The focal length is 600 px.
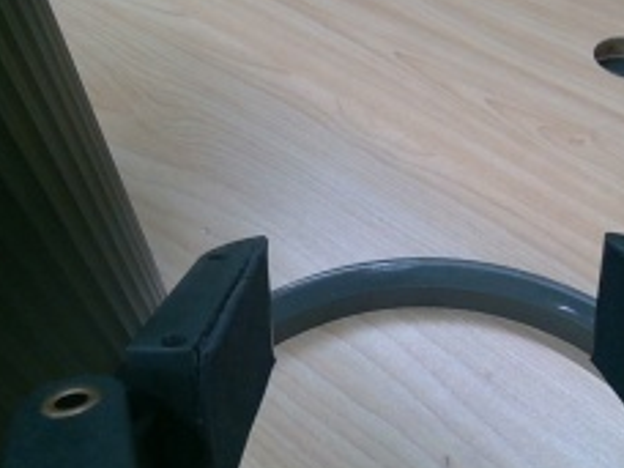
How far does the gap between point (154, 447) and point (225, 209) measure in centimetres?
25.7

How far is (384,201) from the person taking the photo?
316mm

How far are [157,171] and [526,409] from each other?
23.5cm

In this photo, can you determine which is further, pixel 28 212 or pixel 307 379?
pixel 307 379

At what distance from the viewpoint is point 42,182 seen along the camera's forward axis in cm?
17.2

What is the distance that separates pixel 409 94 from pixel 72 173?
0.779 ft

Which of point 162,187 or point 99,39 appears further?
point 99,39

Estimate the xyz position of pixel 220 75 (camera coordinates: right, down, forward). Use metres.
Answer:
(-0.059, -0.104, 0.402)

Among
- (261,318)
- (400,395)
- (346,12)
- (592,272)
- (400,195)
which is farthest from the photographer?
(346,12)

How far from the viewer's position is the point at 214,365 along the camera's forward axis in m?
0.074

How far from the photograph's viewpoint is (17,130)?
160 millimetres

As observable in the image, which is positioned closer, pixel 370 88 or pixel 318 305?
pixel 318 305

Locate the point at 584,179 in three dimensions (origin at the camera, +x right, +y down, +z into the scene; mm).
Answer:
(149, -30, 311)

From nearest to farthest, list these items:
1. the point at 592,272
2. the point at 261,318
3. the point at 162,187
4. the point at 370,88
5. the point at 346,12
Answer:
the point at 261,318 → the point at 592,272 → the point at 162,187 → the point at 370,88 → the point at 346,12

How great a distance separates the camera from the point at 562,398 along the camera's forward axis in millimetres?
236

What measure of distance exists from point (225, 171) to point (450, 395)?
0.179m

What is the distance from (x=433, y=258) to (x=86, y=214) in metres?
0.143

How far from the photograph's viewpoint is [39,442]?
0.061 metres

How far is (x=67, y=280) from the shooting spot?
18.9cm

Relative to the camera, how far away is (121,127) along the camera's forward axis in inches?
14.92

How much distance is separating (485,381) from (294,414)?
3.21 inches

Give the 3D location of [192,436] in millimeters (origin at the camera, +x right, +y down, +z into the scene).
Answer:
(-14, 24, 71)

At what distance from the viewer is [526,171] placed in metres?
0.319
